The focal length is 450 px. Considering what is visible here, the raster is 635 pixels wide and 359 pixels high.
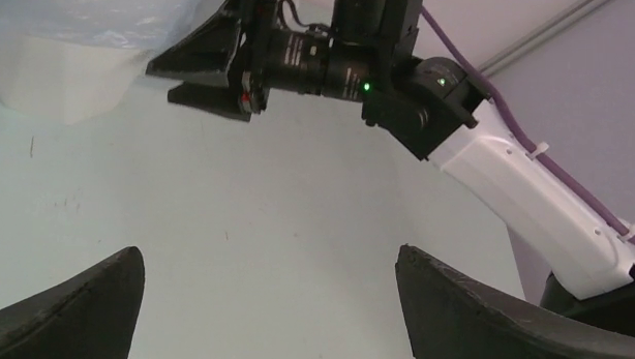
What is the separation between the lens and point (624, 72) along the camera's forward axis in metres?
0.88

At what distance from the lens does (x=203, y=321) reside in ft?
1.60

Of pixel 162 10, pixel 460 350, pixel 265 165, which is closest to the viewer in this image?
pixel 460 350

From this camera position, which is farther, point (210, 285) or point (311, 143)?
point (311, 143)

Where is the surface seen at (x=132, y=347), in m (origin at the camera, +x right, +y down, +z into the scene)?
(-0.191, 0.173, 0.433)

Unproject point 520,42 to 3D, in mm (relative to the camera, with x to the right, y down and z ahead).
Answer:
(439, -296, 1028)

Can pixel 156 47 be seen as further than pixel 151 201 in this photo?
No

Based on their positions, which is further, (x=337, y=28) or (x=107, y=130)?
(x=107, y=130)

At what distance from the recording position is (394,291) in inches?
26.91

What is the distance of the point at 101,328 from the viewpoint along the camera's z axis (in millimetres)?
105

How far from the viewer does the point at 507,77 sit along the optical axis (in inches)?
41.91

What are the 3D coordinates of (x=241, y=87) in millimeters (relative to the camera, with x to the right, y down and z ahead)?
(-71, -85, 411)

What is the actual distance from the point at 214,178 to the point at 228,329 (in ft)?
0.63

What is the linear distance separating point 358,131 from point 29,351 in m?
0.72

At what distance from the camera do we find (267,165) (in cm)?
62.9

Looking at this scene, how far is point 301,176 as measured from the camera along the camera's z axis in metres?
0.66

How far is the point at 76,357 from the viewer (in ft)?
0.30

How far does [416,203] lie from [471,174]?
409 millimetres

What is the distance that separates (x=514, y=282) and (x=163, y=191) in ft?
2.27

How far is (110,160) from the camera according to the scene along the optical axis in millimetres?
494

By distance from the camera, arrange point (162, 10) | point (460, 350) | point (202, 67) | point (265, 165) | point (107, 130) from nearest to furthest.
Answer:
point (460, 350) < point (162, 10) < point (202, 67) < point (107, 130) < point (265, 165)

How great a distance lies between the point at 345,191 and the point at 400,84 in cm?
33.9

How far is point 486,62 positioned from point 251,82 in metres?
0.84
